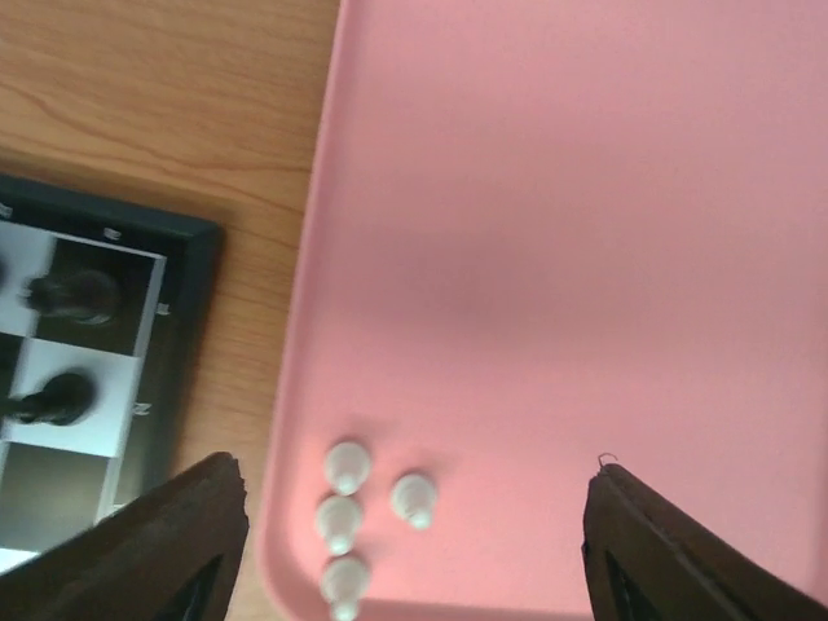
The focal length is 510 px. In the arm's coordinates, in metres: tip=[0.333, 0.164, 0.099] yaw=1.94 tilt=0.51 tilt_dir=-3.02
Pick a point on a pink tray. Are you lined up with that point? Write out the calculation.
Pink tray: at (564, 264)
Where the gripper would land: (389, 414)
Offset right in the picture ≈ 0.065 m
Offset up in the picture ≈ 0.055 m
Picture right, in the arm's axes = (cos(yaw), sin(yaw)) = (cos(1.94), sin(1.94)) = (-0.361, 0.933)
Picture up, in the arm's axes = (-sin(yaw), cos(yaw)) = (-0.933, -0.361)
Move = offset right × picture right + offset up × picture up = 0.065 × (-0.361, 0.933) + 0.055 × (-0.933, -0.361) = (-0.075, 0.041) m
Goal = tip + move = (0.333, 0.164) + (-0.075, 0.041) = (0.258, 0.205) m
Length of the move = √((-0.075)² + 0.041²) = 0.085 m
Lined up (within 0.02 m)? 0.085 ≥ 0.02, so no
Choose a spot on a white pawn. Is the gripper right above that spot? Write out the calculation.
White pawn: at (346, 578)
Where the gripper would land: (389, 414)
Offset right in the picture ≈ -0.014 m
Offset up in the picture ≈ -0.055 m
Picture right, in the arm's axes = (cos(yaw), sin(yaw)) = (cos(1.94), sin(1.94)) = (-0.361, 0.933)
Picture up, in the arm's axes = (-sin(yaw), cos(yaw)) = (-0.933, -0.361)
Move = offset right × picture right + offset up × picture up = -0.014 × (-0.361, 0.933) + (-0.055) × (-0.933, -0.361) = (0.056, 0.007) m
Goal = tip + move = (0.333, 0.164) + (0.056, 0.007) = (0.389, 0.171) m
Length of the move = √(0.056² + 0.007²) = 0.056 m
Lined up (within 0.02 m)? 0.056 ≥ 0.02, so no
